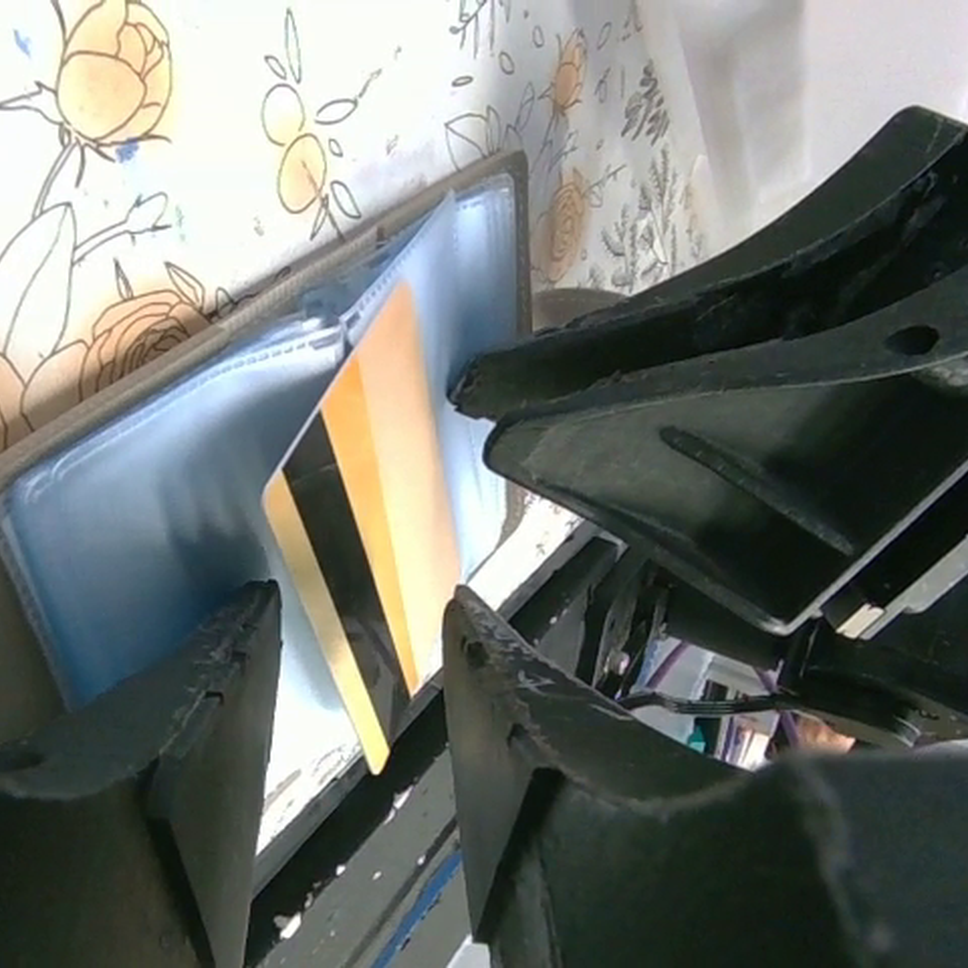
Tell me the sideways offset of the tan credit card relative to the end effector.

0.1 centimetres to the right

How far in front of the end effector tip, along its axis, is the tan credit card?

1.7 centimetres

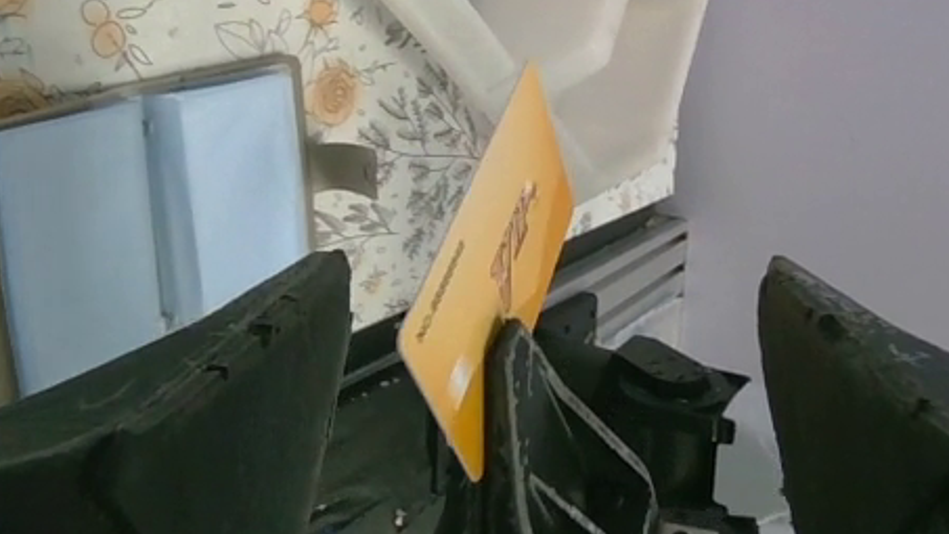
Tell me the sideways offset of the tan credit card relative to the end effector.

1.4 centimetres to the left

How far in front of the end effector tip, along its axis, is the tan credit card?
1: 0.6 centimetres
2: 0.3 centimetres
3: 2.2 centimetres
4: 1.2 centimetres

3

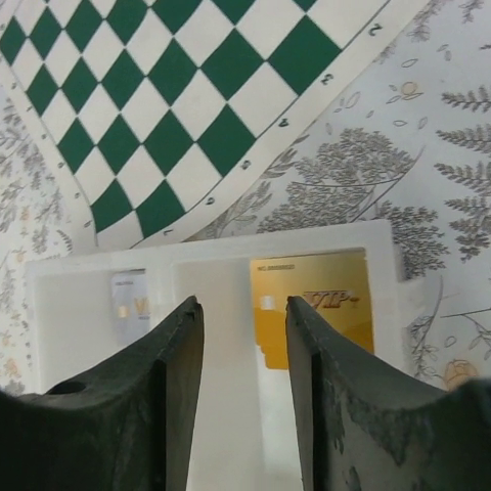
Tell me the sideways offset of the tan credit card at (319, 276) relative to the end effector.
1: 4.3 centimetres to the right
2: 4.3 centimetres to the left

1

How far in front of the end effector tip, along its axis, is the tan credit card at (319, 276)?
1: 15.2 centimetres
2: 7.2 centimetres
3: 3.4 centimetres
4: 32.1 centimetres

2

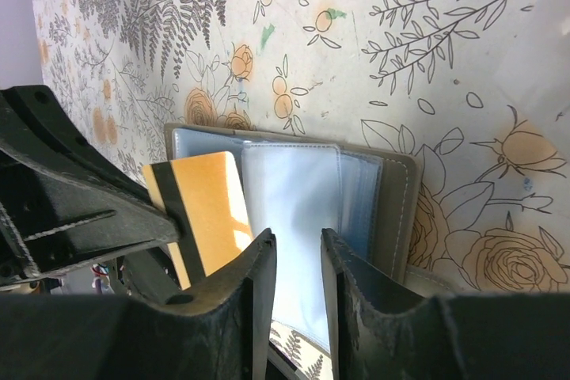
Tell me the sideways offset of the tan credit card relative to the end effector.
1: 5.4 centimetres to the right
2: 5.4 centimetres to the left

2

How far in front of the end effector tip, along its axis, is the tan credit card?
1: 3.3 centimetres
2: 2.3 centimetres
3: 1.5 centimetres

1

